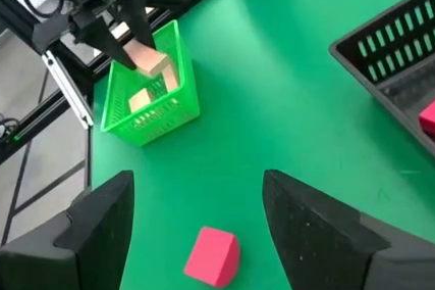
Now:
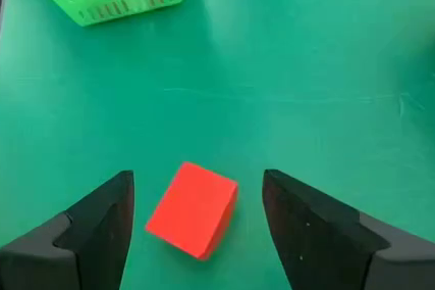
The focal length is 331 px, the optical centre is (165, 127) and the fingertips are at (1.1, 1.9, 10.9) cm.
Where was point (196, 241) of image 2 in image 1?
[212, 274]
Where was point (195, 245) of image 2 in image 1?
[212, 277]
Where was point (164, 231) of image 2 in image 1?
[194, 271]
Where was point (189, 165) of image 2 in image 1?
[207, 228]
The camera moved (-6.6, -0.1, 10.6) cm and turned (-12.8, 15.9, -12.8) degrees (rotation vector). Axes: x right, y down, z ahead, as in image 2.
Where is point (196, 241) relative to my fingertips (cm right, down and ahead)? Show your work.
Match in image 1: (212, 274)
Lens distortion: small
Without the rotation = (212, 274) rotated by (12.8, -15.9, 12.8) degrees = (96, 190)
Disparity in x = 96 − 196 = -100 px
Pixels from centre = 96 − 165 = -69 px
Depth = (focal length × move right − pixels from centre × move ahead) ÷ disparity = (331 × (-6.6) − (-69) × 10.6) ÷ (-100) = (-2184.6 − (-731.4)) ÷ (-100) = -1453.2 ÷ (-100) = 14.5 cm
Right of the camera = (x − centre x) × depth ÷ focal length = (196 − 165) × 14.5 ÷ 331 = 1.4 cm
Down from the camera = (y − centre y) × depth ÷ focal length = (241 − 127) × 14.5 ÷ 331 = 5.0 cm
Offset = (right, down, depth) − fingertips = (1.4, 5.0, 14.5) − (1.1, 1.9, 10.9) = (0.3, 3.1, 3.6) cm
Between the fingers? no
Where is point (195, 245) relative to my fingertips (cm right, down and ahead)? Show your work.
Match in image 1: (212, 277)
Lens distortion: small
Without the rotation = (212, 277) rotated by (12.8, -15.9, 12.8) degrees = (95, 192)
Disparity in x = 95 − 195 = -100 px
Pixels from centre = 95 − 165 = -70 px
Depth = (focal length × move right − pixels from centre × move ahead) ÷ disparity = (331 × (-6.6) − (-70) × 10.6) ÷ (-100) = (-2184.6 − (-742)) ÷ (-100) = -1442.6 ÷ (-100) = 14.4 cm
Right of the camera = (x − centre x) × depth ÷ focal length = (195 − 165) × 14.4 ÷ 331 = 1.3 cm
Down from the camera = (y − centre y) × depth ÷ focal length = (245 − 127) × 14.4 ÷ 331 = 5.1 cm
Offset = (right, down, depth) − fingertips = (1.3, 5.1, 14.4) − (1.1, 1.9, 10.9) = (0.2, 3.2, 3.5) cm
Between the fingers? no
